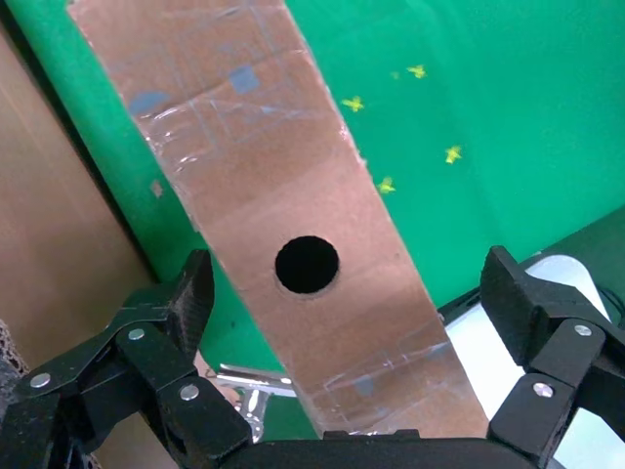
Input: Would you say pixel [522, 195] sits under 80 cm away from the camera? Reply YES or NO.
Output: YES
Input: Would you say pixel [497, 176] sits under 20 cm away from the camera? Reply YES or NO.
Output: NO
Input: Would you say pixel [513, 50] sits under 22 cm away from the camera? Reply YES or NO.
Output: NO
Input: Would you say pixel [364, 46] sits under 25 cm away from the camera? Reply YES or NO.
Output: NO
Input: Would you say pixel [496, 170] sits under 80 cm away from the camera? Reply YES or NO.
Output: YES
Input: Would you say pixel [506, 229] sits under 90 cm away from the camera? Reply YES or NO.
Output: YES
